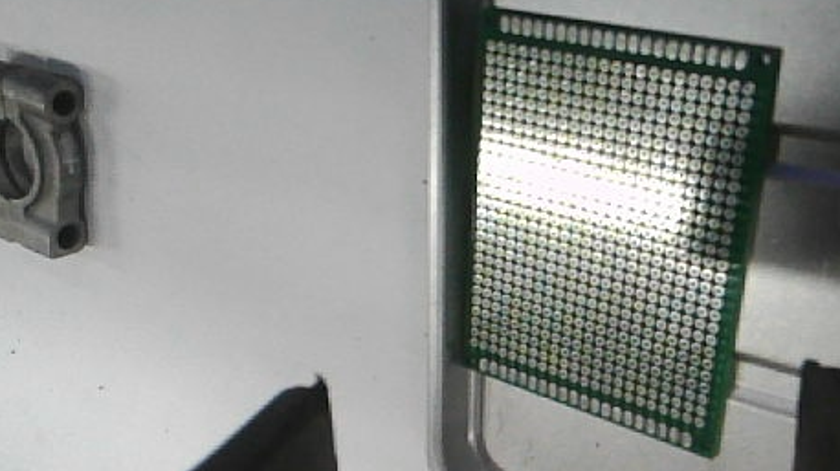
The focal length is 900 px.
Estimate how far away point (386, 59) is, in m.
0.199
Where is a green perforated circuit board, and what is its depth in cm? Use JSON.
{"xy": [628, 138], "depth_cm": 16.9}
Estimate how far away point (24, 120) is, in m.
0.255
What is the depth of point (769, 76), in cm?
15.3
